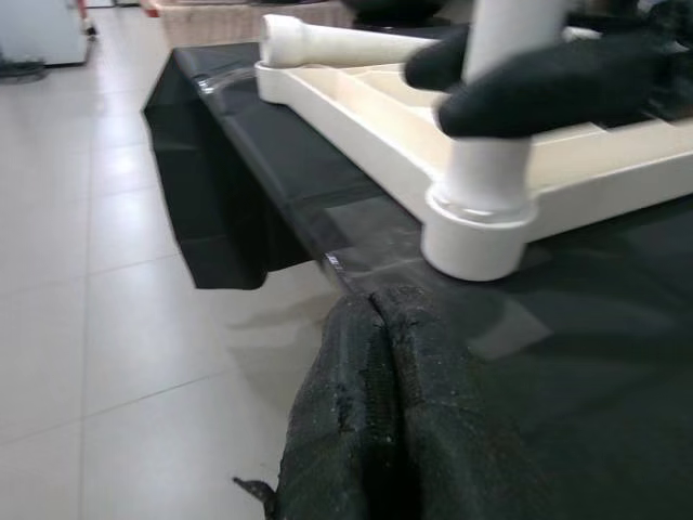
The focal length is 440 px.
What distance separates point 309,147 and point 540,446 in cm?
26.2

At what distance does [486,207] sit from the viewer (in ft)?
0.61

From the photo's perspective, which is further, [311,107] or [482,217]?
[311,107]

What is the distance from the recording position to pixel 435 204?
201 mm

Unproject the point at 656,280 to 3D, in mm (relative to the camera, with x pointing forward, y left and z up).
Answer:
(212, -147, -10)

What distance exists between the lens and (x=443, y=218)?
0.643 ft

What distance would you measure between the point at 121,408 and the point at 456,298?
858 millimetres

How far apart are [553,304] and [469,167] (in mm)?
73

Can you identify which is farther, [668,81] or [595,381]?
[595,381]

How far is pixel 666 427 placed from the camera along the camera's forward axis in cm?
15.4

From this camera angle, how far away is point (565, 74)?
4.99 inches

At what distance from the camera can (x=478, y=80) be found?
0.14m

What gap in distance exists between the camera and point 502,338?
0.597 ft

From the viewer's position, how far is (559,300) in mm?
200

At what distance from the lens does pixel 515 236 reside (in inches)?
7.56

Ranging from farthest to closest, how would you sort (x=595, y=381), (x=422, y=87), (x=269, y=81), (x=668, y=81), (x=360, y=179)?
(x=269, y=81) > (x=360, y=179) > (x=422, y=87) > (x=595, y=381) > (x=668, y=81)

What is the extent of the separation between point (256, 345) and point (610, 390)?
2.834ft

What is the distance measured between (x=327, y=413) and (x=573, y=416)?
12.9 centimetres

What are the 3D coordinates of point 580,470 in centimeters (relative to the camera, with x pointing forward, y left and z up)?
(14.2, -7.4, -6.8)

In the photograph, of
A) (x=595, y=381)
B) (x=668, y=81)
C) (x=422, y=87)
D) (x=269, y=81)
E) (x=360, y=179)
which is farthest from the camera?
(x=269, y=81)

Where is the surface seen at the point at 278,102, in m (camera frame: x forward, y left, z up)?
(0.409, 0.067, 0.145)

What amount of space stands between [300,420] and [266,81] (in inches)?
15.19

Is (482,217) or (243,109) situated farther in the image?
(243,109)
